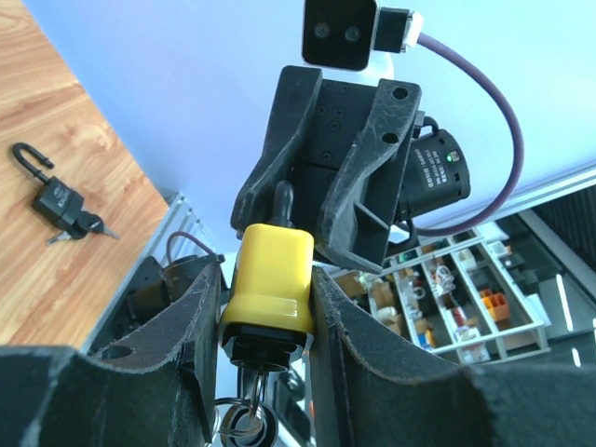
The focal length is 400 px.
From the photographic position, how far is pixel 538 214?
16.935 ft

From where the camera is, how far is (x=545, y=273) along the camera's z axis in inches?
180.69

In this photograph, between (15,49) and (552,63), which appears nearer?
(15,49)

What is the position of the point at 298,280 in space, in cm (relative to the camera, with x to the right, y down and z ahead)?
(0.0, 1.7, 12.0)

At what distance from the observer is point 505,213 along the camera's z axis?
0.786 meters

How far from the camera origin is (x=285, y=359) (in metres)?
0.115

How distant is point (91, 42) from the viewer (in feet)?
2.211

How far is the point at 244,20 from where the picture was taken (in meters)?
0.661

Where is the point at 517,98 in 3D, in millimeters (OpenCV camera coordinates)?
(368, -211, 701)

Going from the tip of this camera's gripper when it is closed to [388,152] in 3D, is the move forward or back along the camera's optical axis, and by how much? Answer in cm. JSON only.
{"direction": "forward", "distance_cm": 3.7}

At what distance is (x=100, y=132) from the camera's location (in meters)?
0.643

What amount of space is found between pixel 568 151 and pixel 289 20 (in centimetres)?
54.4

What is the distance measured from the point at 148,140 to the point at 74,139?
192 millimetres

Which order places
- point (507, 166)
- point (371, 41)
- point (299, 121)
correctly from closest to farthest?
point (299, 121)
point (371, 41)
point (507, 166)

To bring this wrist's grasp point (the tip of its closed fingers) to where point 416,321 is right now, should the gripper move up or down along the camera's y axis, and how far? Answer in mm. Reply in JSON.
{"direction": "down", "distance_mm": 1087}

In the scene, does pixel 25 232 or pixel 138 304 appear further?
pixel 138 304

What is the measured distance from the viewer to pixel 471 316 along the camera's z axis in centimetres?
450.2

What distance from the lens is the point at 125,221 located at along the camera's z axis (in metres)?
0.616

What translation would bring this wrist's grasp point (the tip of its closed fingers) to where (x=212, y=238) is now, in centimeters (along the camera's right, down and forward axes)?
(-17.7, 1.5, 72.8)

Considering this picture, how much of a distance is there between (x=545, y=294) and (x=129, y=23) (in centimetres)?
502.2

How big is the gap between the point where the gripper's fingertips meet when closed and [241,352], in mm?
40

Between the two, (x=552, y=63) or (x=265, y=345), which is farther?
(x=552, y=63)

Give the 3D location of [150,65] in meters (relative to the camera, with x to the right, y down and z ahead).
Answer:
(-0.261, -0.279, 0.695)

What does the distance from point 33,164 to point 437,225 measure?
706mm

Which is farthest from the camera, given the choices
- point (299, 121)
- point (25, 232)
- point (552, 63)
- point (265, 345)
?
point (552, 63)

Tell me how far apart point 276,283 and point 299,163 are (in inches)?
4.49

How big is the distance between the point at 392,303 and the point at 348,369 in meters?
4.976
